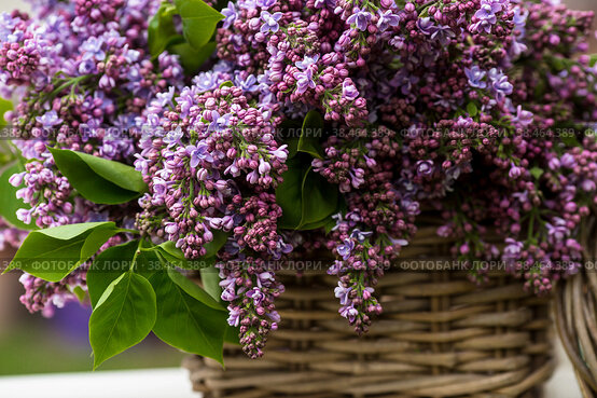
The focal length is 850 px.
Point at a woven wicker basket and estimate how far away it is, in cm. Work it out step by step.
Pixel: (398, 343)
Edge pixels: (188, 362), (546, 324)
Span in pixels = sqrt((546 - 188)^2 + (362 - 324)^2) = 360 px
True span ≈ 26.0 cm
Distance = focal length * true span / span in pixels = 850 * 26.0 / 360 = 61.4 cm
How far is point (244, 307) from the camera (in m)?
0.504
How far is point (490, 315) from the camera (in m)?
0.614
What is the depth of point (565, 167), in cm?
59.9
